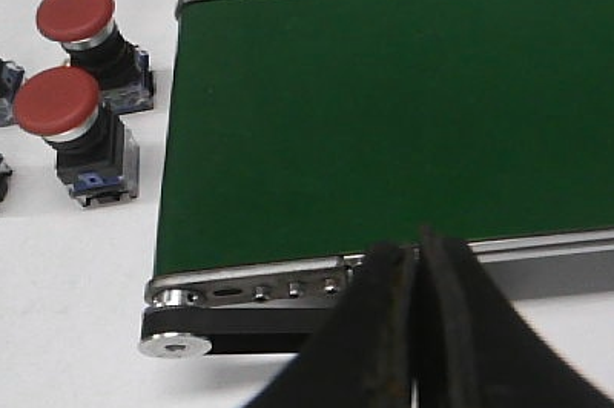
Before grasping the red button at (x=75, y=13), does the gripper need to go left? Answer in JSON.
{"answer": true}
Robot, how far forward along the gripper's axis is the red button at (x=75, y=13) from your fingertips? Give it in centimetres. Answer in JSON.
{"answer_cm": 27.7}
